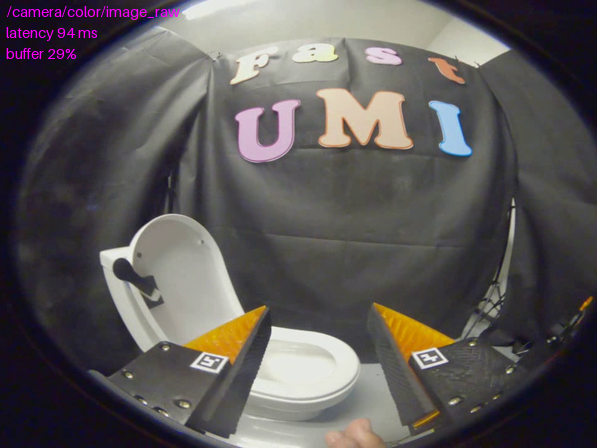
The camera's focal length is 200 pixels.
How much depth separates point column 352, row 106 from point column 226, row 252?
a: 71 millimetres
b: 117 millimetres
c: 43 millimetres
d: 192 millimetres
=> d
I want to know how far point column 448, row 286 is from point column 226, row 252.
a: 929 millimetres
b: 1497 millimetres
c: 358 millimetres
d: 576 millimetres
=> a
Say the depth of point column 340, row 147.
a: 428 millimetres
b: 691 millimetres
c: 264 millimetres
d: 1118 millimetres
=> b
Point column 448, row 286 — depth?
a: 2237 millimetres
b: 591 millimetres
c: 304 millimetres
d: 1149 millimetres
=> b
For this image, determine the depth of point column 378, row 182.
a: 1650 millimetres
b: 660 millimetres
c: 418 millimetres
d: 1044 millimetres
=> b
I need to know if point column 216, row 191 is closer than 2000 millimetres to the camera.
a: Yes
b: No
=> a
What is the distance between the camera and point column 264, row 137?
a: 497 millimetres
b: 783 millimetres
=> b
